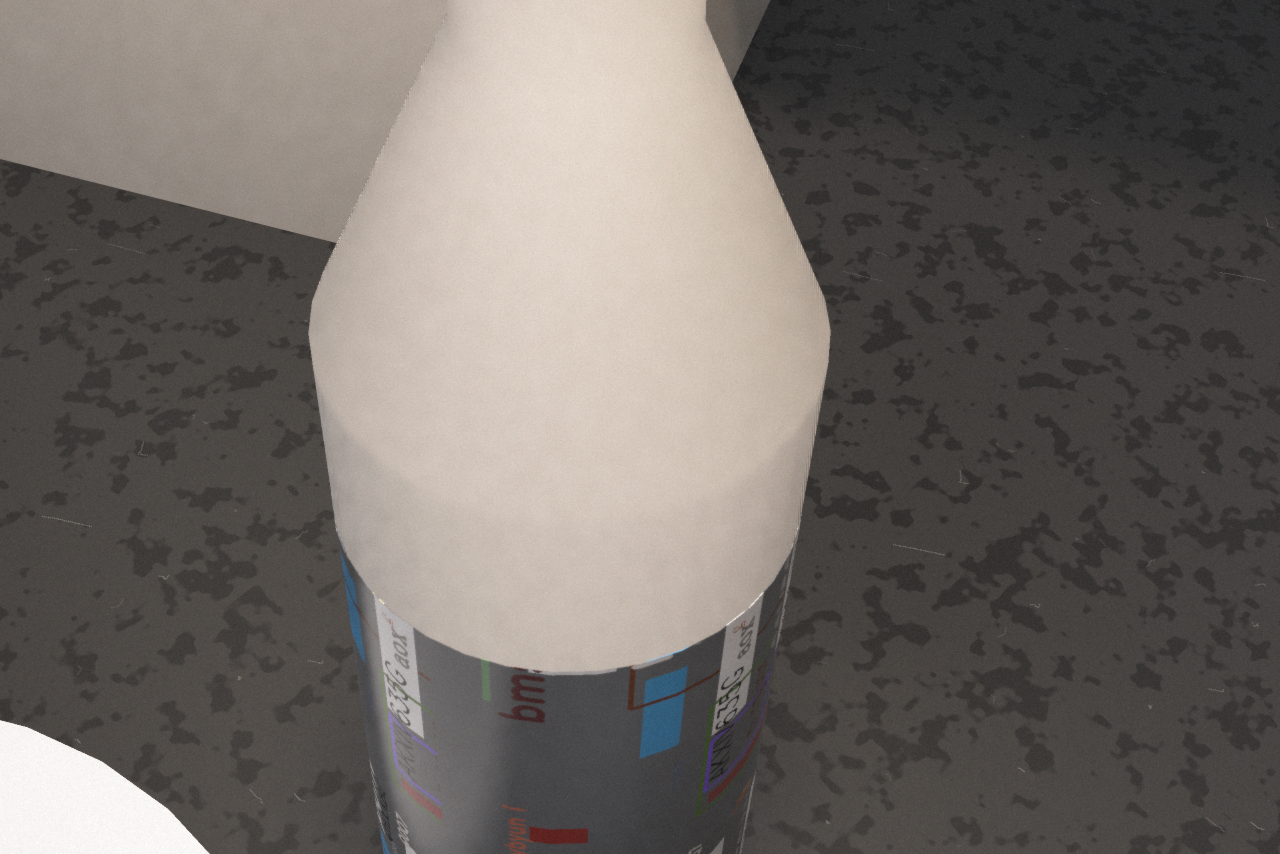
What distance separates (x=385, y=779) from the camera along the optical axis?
1.007ft

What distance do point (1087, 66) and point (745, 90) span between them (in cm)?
12.6

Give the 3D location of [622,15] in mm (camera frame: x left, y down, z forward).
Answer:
(2, -47, 194)

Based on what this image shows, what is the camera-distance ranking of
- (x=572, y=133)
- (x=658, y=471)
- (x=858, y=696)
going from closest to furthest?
(x=572, y=133), (x=658, y=471), (x=858, y=696)

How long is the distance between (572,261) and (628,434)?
0.082 feet

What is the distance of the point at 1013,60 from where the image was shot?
0.612 metres

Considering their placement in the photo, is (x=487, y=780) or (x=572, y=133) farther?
(x=487, y=780)

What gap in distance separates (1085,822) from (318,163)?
0.938 ft

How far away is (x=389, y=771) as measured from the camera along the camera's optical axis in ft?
0.987

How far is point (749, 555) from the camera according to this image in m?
0.248

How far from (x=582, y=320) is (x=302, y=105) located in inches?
12.09

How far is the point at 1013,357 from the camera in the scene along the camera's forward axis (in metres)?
0.511

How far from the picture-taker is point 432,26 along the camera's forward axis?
0.459 metres

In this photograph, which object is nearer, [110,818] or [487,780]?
[487,780]

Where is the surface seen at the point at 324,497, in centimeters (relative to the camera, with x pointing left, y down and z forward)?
(8.6, 1.9, 46.4)

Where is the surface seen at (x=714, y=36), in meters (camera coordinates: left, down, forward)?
(-0.023, -0.118, 0.516)

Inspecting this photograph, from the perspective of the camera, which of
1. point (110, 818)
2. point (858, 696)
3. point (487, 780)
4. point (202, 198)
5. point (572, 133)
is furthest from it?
point (202, 198)

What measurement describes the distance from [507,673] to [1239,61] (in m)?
0.467

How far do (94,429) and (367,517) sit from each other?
259mm

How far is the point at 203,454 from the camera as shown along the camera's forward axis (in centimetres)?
47.2

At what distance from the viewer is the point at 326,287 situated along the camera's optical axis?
24.1 centimetres

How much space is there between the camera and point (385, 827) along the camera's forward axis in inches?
12.82

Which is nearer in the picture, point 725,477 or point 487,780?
point 725,477
